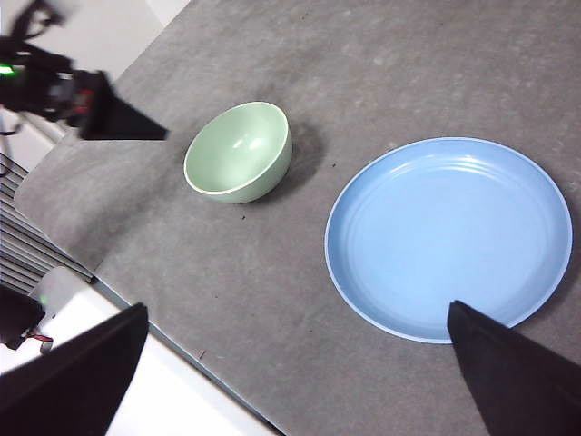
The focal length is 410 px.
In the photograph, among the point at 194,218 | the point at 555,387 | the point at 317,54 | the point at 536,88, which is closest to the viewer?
the point at 555,387

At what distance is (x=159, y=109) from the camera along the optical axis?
688 millimetres

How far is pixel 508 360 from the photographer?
91 millimetres

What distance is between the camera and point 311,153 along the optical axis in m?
0.498

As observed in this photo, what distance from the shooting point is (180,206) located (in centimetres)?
54.3

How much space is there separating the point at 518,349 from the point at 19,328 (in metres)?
0.573

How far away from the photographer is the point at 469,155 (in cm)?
39.2

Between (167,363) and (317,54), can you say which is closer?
(167,363)

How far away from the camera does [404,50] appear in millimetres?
526

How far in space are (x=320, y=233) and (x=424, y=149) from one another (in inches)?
5.31

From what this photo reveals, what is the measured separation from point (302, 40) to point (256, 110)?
0.190 metres

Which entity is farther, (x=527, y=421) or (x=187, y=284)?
(x=187, y=284)

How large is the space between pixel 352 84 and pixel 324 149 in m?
0.106

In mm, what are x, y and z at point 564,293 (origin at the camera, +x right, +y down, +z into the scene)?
(204, 59, 315)

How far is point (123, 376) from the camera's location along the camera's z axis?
0.108 m

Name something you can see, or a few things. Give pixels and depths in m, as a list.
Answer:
- plate (449, 236): 0.369 m
- bowl (238, 151): 0.537 m

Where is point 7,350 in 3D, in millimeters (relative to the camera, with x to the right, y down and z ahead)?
(-367, 169, 518)

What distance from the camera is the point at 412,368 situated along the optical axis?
329mm
